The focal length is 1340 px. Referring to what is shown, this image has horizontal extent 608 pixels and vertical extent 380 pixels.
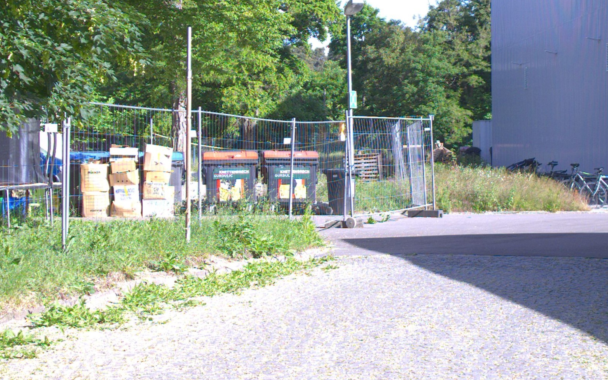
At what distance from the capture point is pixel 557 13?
66.6 meters

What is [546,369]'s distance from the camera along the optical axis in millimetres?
9142

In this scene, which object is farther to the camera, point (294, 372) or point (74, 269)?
point (74, 269)

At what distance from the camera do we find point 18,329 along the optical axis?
36.2ft

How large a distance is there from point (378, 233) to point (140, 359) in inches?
540

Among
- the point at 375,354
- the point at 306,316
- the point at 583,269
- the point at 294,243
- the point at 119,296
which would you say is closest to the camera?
the point at 375,354

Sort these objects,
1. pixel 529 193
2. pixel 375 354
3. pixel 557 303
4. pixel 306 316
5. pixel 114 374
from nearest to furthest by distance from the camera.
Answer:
1. pixel 114 374
2. pixel 375 354
3. pixel 306 316
4. pixel 557 303
5. pixel 529 193

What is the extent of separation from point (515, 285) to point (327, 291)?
6.80 feet

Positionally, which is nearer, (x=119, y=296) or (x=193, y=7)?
(x=119, y=296)

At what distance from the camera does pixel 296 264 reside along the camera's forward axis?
16941 mm

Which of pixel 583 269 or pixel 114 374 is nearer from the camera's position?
pixel 114 374

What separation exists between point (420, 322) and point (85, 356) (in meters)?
3.00

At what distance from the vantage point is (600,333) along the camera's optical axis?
35.6ft

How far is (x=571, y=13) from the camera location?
6384 cm

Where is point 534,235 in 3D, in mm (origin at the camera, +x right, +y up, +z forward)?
(3773, -733, 21922)

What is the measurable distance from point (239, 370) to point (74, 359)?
129cm

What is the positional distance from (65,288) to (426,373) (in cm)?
505

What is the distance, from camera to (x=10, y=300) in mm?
11750

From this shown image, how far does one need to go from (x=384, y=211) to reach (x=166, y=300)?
1271 cm

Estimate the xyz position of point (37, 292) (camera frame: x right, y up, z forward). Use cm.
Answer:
(-246, -95, 1233)

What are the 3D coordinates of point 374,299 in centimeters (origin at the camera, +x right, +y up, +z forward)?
(69, -107, 1308)

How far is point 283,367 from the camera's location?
29.8ft

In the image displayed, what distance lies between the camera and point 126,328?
10982 millimetres
